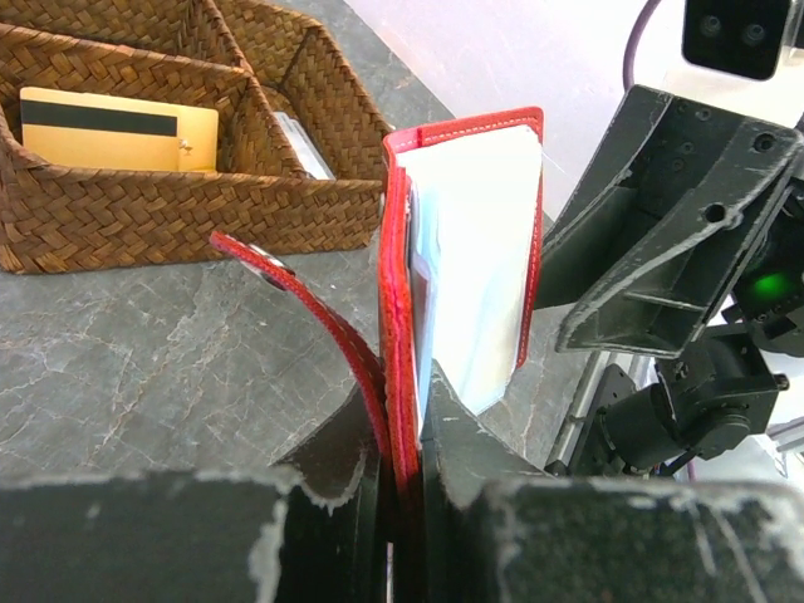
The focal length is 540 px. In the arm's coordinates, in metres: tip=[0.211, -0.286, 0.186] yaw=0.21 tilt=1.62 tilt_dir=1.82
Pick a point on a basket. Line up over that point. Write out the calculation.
Basket: pixel (68, 219)
Where the gripper would land: (207, 555)
Offset right in the picture ≈ -0.115 m
Offset up in the picture ≈ 0.121 m
Picture right, in the arm's axes = (cos(yaw), sin(yaw)) = (cos(0.21), sin(0.21)) = (0.978, 0.208)
Picture up, in the arm's axes = (-sin(yaw), cos(yaw)) = (-0.208, 0.978)
Move = offset right · picture right + offset up · picture up = -0.115 · (0.978, 0.208) + 0.121 · (-0.208, 0.978) = (-0.138, 0.094) m
New position = tip + move = (0.211, -0.286) + (-0.138, 0.094) = (0.073, -0.192) m
Distance to move = √((-0.138)² + 0.094²) = 0.167 m
Lined up to begin with (within 0.02 m)? 0.167 ≥ 0.02, so no
